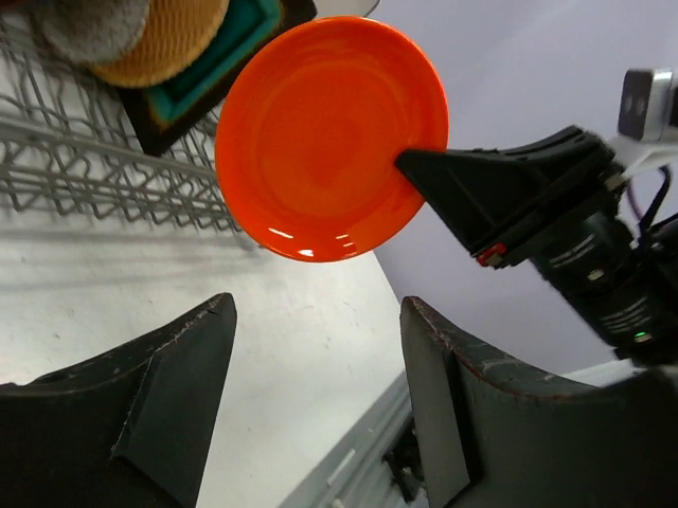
**Of the two objects the small speckled grey round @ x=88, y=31 and the round orange plate @ x=321, y=111, which is at the smaller distance from the gripper's fingertips?**
The round orange plate

**Please determine whether the dish rack @ x=61, y=159 exceeds 16 cm in straight-line distance from the gripper's fingertips. True or false?**
True

